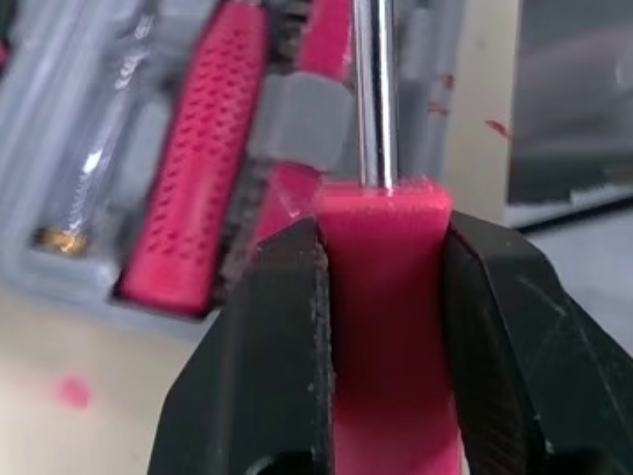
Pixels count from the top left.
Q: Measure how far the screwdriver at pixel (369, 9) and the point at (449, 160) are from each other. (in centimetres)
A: 15.0 cm
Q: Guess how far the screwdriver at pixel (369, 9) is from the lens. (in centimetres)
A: 9.0 cm
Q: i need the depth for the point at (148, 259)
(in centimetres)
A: 18.5 cm
